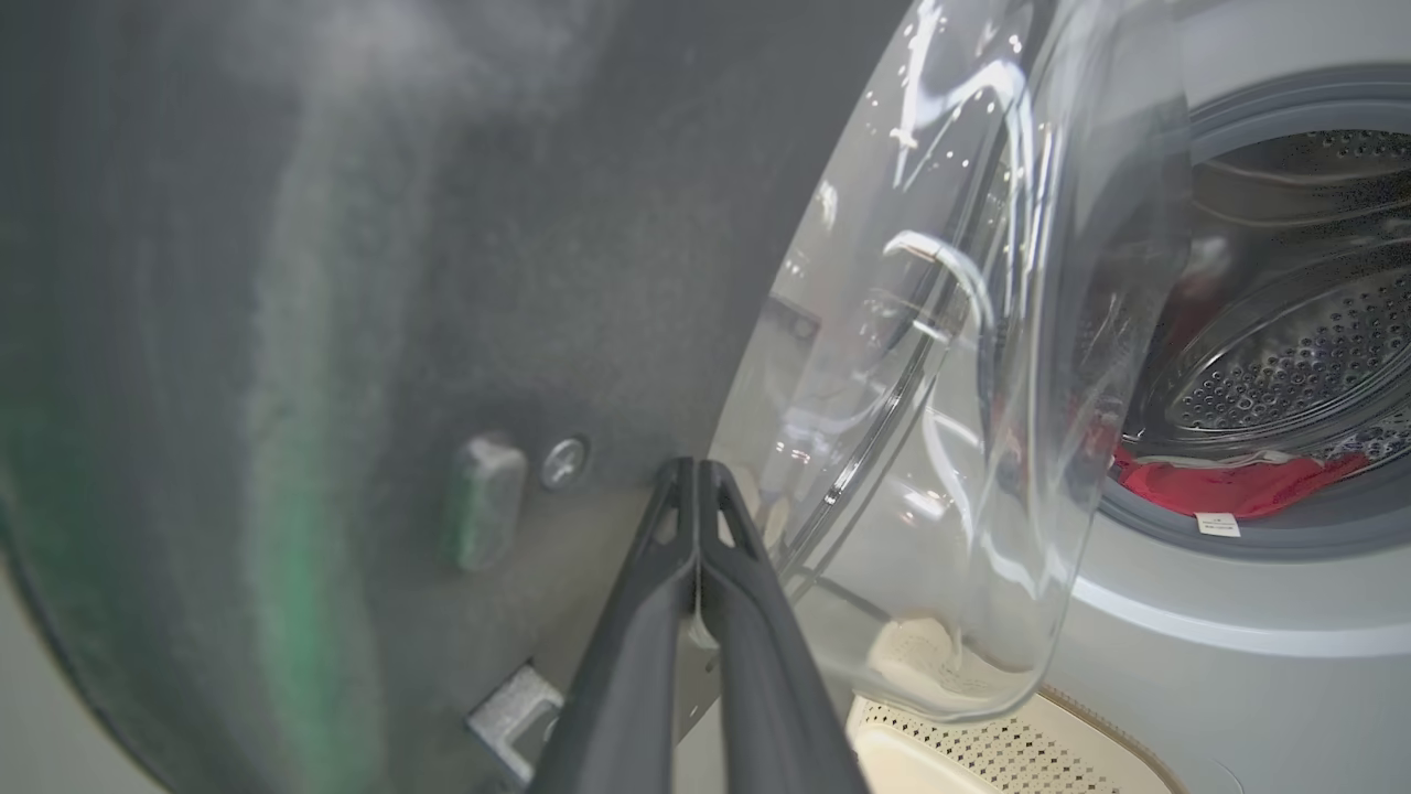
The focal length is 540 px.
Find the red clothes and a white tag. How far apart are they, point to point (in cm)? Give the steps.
Red clothes: at (1235, 485), depth ≈ 40.8 cm
White tag: at (1216, 524), depth ≈ 40.8 cm
Offset in the image plane ≈ 3.4 cm
Depth offset = 40.8 - 40.8 = 0.0 cm
Distance = √(offset in the image plane² + depth offset²) = √(3.4² + 0.0²) = 3.4 cm
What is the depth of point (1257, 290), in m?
0.367
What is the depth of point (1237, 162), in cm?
32.6
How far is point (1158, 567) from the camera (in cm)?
43.6
